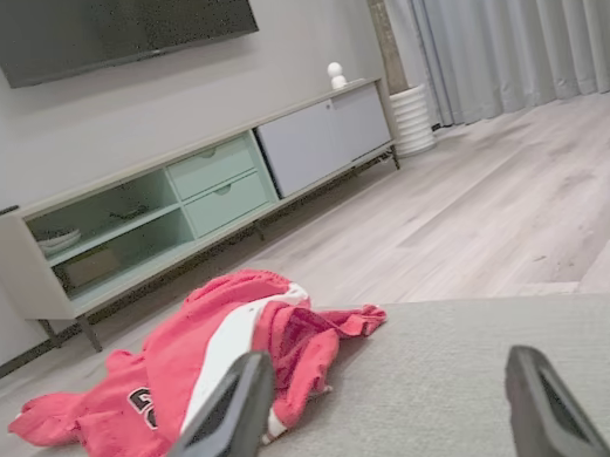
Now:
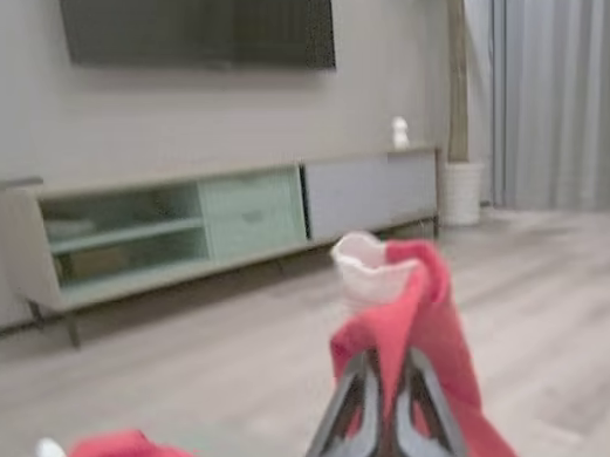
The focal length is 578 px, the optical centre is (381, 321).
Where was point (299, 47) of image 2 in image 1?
[216, 17]
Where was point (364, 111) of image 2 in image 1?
[297, 64]
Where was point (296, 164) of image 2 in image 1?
[248, 128]
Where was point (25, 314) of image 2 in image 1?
[39, 337]
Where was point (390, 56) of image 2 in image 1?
[306, 4]
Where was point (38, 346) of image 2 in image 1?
[62, 359]
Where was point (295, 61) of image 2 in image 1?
[217, 32]
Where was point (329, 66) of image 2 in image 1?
[251, 28]
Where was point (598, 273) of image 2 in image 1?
[559, 154]
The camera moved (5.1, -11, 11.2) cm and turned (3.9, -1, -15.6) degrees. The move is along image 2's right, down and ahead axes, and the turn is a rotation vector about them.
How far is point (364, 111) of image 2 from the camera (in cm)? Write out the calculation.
Match in image 1: (297, 64)
Lens distortion: small
With the camera's turn undone = (297, 64) rotated by (-3.9, 1, 15.6) degrees = (374, 98)
Parallax in y = 98 - 111 = -13 px
Pixels from centre = 98 - 321 = -223 px
Depth = (focal length × move down - pixels from centre × move ahead) / parallax = (578 × (-11) - (-223) × 11.2) / (-13) = (-6358 - (-2497.6)) / (-13) = -3860.4 / (-13) = 297.0 cm
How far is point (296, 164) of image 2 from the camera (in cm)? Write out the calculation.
Match in image 1: (248, 128)
Lens distortion: small
With the camera's turn undone = (248, 128) rotated by (-3.9, 1, 15.6) degrees = (311, 145)
Parallax in y = 145 - 164 = -19 px
Pixels from centre = 145 - 321 = -176 px
Depth = (focal length × move down - pixels from centre × move ahead) / parallax = (578 × (-11) - (-176) × 11.2) / (-19) = (-6358 - (-1971.2)) / (-19) = -4386.8 / (-19) = 230.9 cm
